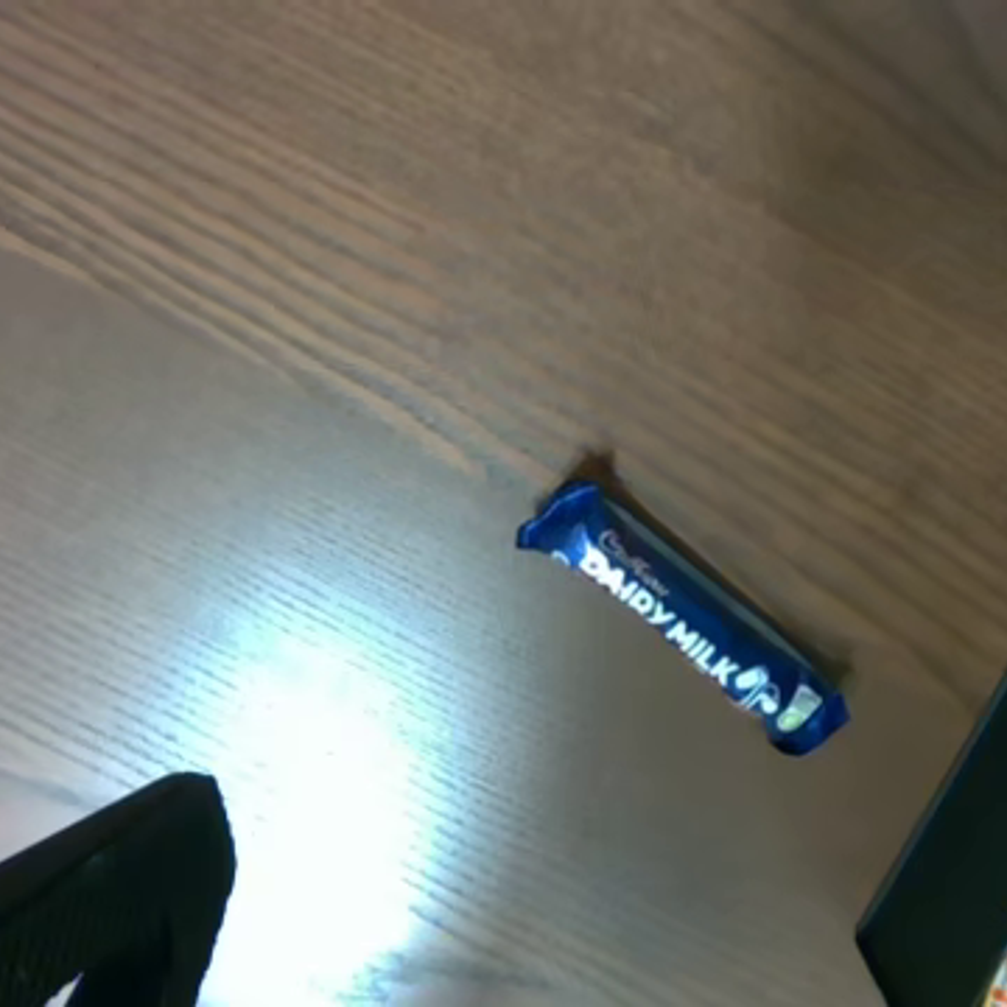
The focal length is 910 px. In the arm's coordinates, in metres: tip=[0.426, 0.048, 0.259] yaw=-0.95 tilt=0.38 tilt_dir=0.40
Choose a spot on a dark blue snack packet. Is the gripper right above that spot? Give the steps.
Dark blue snack packet: pixel (586, 530)
Spot straight below the gripper: (576, 540)
Gap right in the image ≈ 0.003 m
Gap up in the image ≈ 0.004 m
Image right, in the arm's axes = (cos(yaw), sin(yaw)) = (cos(-0.95), sin(-0.95)) = (0.582, -0.813)
Image up, in the arm's axes = (-sin(yaw), cos(yaw)) = (0.813, 0.582)
Move = gap right × image right + gap up × image up = 0.003 × (0.582, -0.813) + 0.004 × (0.813, 0.582) = (0.005, 0.000) m
New position = tip + move = (0.426, 0.048) + (0.005, 0.000) = (0.431, 0.048) m
Distance to move = √(0.005² + 0.000²) = 0.005 m
Lined up (within 0.02 m)? 0.005 < 0.02, so yes
